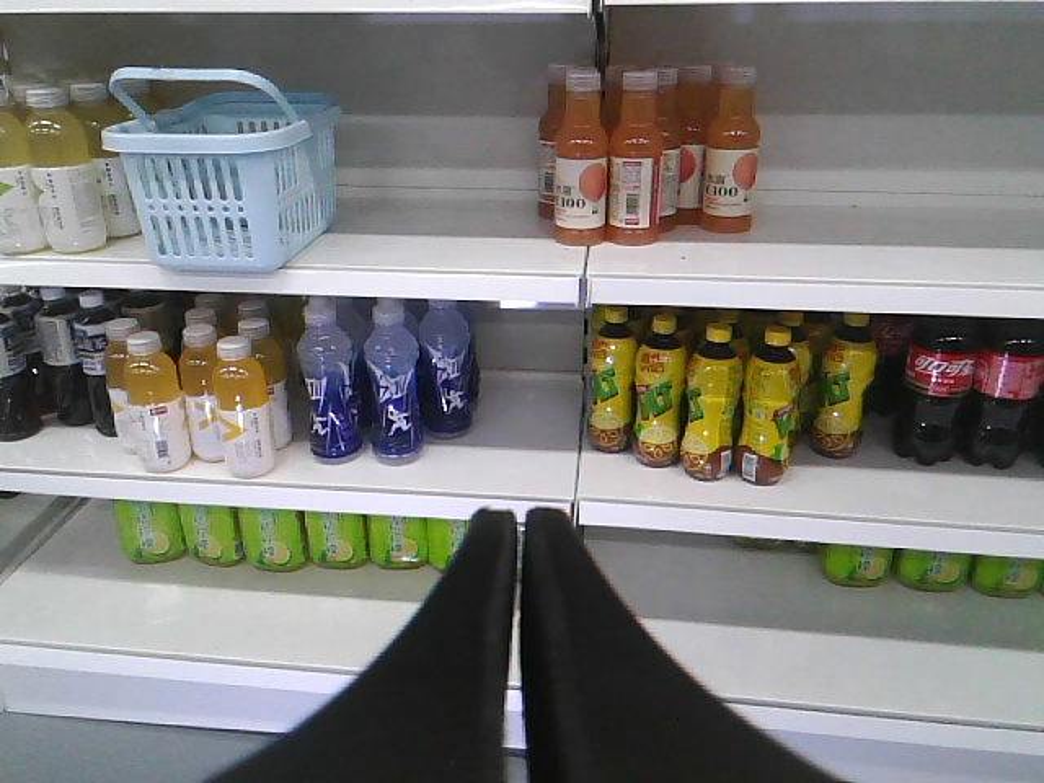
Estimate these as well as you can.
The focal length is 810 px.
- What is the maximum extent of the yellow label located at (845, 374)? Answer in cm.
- Roughly 12.6cm
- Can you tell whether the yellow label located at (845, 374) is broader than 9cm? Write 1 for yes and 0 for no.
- 0
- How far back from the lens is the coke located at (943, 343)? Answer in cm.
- Roughly 101.8cm
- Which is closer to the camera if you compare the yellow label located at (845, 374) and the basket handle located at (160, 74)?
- The basket handle
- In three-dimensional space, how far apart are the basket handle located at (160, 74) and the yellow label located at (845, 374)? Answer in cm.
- Roughly 86.1cm
